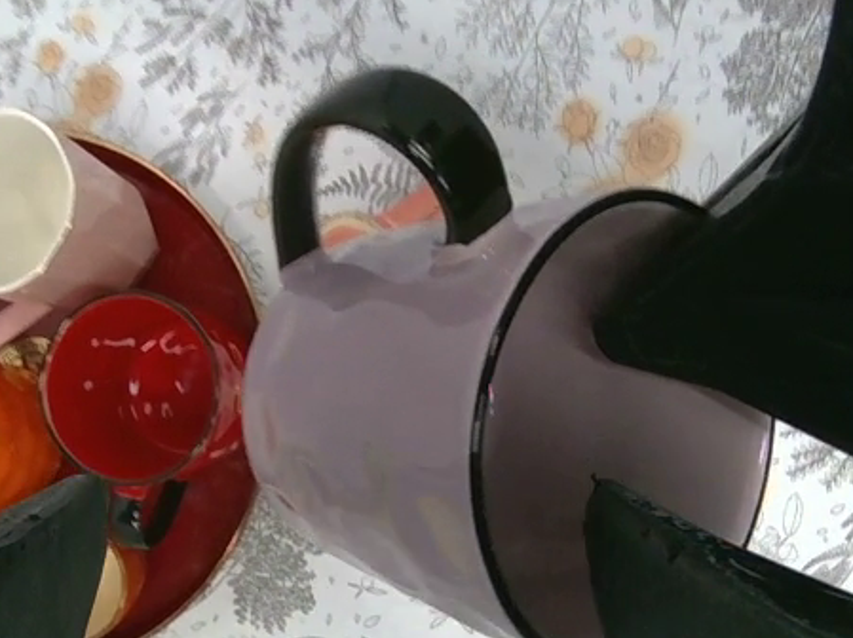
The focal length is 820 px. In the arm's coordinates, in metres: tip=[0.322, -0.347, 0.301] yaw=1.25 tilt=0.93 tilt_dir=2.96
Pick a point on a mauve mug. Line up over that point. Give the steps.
Mauve mug: pixel (439, 409)
Spot straight below the gripper: (344, 485)
Gap right in the picture ≈ 0.020 m
Gap up in the picture ≈ 0.014 m
Picture right, in the arm's axes = (cos(yaw), sin(yaw)) = (cos(1.25), sin(1.25)) = (0.315, 0.949)
Picture up, in the arm's axes = (-sin(yaw), cos(yaw)) = (-0.949, 0.315)
Move = gap right × picture right + gap up × picture up = 0.020 × (0.315, 0.949) + 0.014 × (-0.949, 0.315) = (-0.007, 0.023) m
Target = tip + move = (0.322, -0.347) + (-0.007, 0.023) = (0.315, -0.324) m
Length of the move = √((-0.007)² + 0.023²) = 0.024 m
Lined up before the move (within 0.02 m)? 0.024 ≥ 0.02, so no
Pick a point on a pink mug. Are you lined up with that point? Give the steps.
Pink mug: pixel (31, 234)
Spot straight below the gripper: (344, 485)
Gap right in the picture ≈ -0.182 m
Gap up in the picture ≈ 0.095 m
Picture right, in the arm's axes = (cos(yaw), sin(yaw)) = (cos(1.25), sin(1.25)) = (0.315, 0.949)
Picture up, in the arm's axes = (-sin(yaw), cos(yaw)) = (-0.949, 0.315)
Move = gap right × picture right + gap up × picture up = -0.182 × (0.315, 0.949) + 0.095 × (-0.949, 0.315) = (-0.147, -0.143) m
Target = tip + move = (0.322, -0.347) + (-0.147, -0.143) = (0.175, -0.490) m
Length of the move = √((-0.147)² + (-0.143)²) = 0.205 m
Lined up (within 0.02 m)? 0.205 ≥ 0.02, so no
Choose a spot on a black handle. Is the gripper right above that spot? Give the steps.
Black handle: pixel (396, 105)
Spot straight below the gripper: (344, 485)
Gap right in the picture ≈ 0.013 m
Gap up in the picture ≈ 0.061 m
Picture right, in the arm's axes = (cos(yaw), sin(yaw)) = (cos(1.25), sin(1.25)) = (0.315, 0.949)
Picture up, in the arm's axes = (-sin(yaw), cos(yaw)) = (-0.949, 0.315)
Move = gap right × picture right + gap up × picture up = 0.013 × (0.315, 0.949) + 0.061 × (-0.949, 0.315) = (-0.054, 0.032) m
Target = tip + move = (0.322, -0.347) + (-0.054, 0.032) = (0.268, -0.315) m
Length of the move = √((-0.054)² + 0.032²) = 0.063 m
Lined up (within 0.02 m)? 0.063 ≥ 0.02, so no
